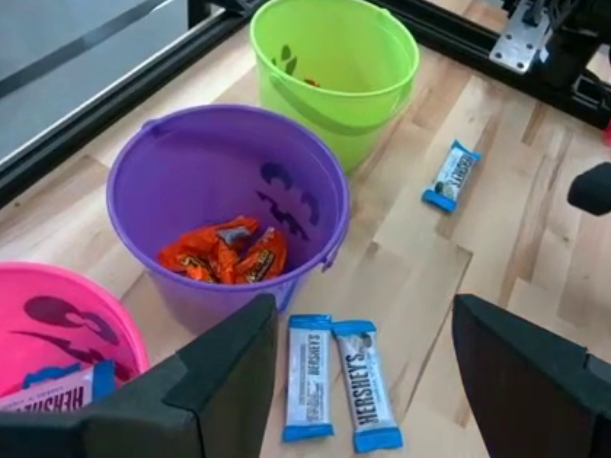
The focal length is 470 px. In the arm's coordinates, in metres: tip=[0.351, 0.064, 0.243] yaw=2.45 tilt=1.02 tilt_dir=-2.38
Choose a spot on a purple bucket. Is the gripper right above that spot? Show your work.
Purple bucket: at (221, 162)
Where the gripper would land: below the picture
Gap right in the picture ≈ -0.059 m
Gap up in the picture ≈ 0.212 m
Picture right, in the arm's axes = (cos(yaw), sin(yaw)) = (cos(2.45), sin(2.45)) = (-0.770, 0.638)
Picture up, in the arm's axes = (-sin(yaw), cos(yaw)) = (-0.638, -0.770)
Move = gap right × picture right + gap up × picture up = -0.059 × (-0.770, 0.638) + 0.212 × (-0.638, -0.770) = (-0.090, -0.201) m
Goal = tip + move = (0.351, 0.064) + (-0.090, -0.201) = (0.261, -0.137) m
Distance to move = √((-0.090)² + (-0.201)²) = 0.220 m
Lined up (within 0.02 m)? 0.220 ≥ 0.02, so no
